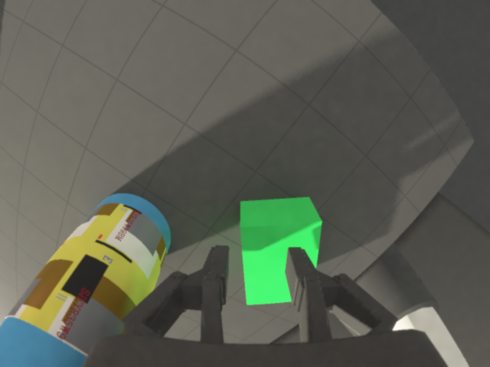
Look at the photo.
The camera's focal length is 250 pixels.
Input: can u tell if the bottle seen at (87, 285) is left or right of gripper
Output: left
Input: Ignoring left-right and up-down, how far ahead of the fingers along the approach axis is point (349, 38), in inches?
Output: approx. 0.8 inches
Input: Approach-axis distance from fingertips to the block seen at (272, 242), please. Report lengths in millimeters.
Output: approx. 6 millimeters
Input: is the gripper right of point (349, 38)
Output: no
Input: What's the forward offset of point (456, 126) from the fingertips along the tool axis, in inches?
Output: approx. 1.1 inches
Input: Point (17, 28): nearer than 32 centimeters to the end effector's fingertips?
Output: yes
